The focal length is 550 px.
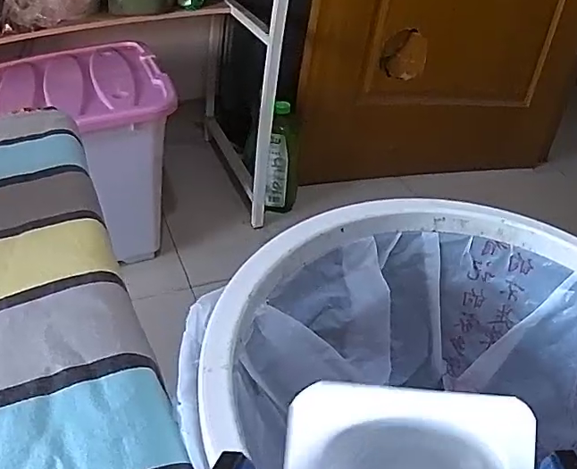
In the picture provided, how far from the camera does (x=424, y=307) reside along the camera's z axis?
31.6 centimetres

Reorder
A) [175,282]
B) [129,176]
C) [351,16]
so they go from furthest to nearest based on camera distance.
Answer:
[351,16]
[175,282]
[129,176]

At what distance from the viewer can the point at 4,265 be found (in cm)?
23.4

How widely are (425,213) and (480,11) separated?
3.475 ft

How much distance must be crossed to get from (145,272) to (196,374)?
83.5 centimetres

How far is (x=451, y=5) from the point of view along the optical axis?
1.12m

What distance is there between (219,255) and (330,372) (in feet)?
2.58

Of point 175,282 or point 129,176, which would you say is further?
point 175,282

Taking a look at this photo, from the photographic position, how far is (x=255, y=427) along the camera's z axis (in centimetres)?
19.5

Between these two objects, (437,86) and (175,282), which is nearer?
(175,282)

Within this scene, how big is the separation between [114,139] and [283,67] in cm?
47.9

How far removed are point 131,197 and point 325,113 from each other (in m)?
0.48

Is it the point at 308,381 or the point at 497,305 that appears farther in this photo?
the point at 497,305

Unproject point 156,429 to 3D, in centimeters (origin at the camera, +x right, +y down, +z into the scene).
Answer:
(-4.7, 6.4, 17.5)

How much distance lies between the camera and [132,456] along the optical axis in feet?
0.54

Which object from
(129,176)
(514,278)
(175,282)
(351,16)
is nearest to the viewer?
(514,278)

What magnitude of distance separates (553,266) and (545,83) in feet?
4.15

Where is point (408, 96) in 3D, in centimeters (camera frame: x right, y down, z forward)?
(26.7, -32.7, 123.2)

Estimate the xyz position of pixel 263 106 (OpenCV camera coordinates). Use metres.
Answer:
(-0.052, -0.233, 0.989)

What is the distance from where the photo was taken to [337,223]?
0.27 m

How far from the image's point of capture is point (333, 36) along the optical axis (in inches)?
42.74

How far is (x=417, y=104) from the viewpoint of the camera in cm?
125.3

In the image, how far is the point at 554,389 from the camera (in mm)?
291
